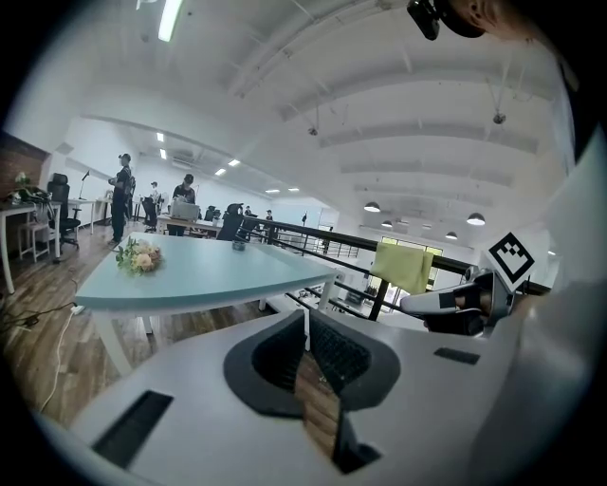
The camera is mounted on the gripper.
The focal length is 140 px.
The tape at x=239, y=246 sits 0.88 metres from the camera.
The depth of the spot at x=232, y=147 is 2.34 metres.
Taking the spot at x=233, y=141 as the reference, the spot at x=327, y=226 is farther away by 3.24 metres.
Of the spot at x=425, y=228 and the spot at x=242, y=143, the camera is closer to the spot at x=242, y=143.
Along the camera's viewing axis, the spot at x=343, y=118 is 2.57 metres out.
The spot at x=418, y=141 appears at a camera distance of 2.48 metres.
